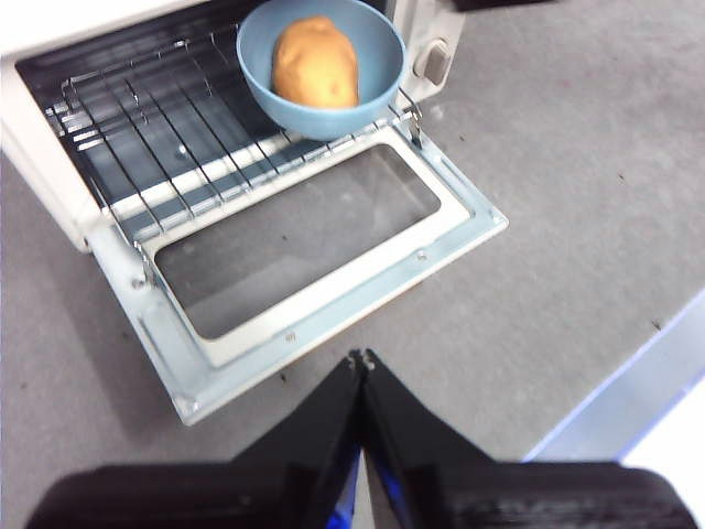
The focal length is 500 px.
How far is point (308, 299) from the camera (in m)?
0.369
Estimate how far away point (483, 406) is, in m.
0.385
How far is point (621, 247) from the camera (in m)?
0.468
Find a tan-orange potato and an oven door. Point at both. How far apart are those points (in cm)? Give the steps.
Tan-orange potato: at (316, 62), depth: about 35.0 cm
Oven door: at (310, 248), depth: about 43.5 cm
Offset across the image: about 12.8 cm
Depth offset = 43.5 - 35.0 = 8.5 cm
Straight-line distance = sqrt(offset across the image^2 + depth offset^2) = sqrt(12.8^2 + 8.5^2) = 15.4 cm
